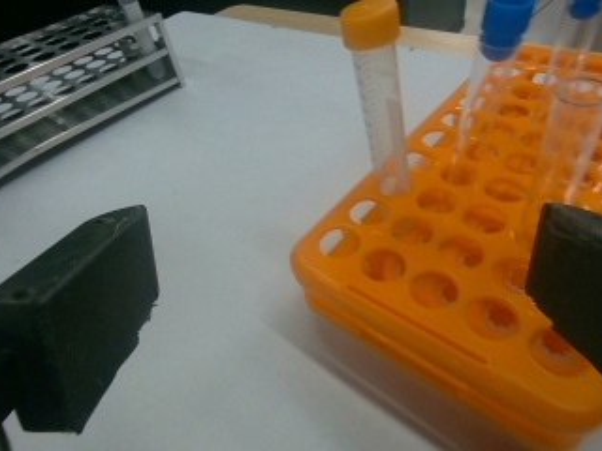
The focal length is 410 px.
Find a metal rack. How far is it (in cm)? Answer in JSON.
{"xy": [12, 98], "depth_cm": 33.5}
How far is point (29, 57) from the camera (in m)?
0.343
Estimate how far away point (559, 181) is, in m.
0.139
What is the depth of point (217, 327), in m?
0.213
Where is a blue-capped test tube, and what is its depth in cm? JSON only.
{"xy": [488, 59], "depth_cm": 14.6}
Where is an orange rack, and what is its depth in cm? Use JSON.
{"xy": [411, 262], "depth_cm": 16.4}
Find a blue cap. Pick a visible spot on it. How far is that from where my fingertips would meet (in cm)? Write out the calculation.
Where the fingertips would meet: at (344, 249), depth ≈ 11.2 cm
Blue cap: at (501, 32), depth ≈ 13.6 cm
Forward = object depth − fingertip depth = 13.6 − 11.2 = 2.4 cm
Right of the fingertips ≈ 5.5 cm
Down from the fingertips ≈ -7.1 cm
Straight-line distance = √(forward² + right² + down²) = √(2.4² + 5.5² + (-7.1)²) = 9.3 cm
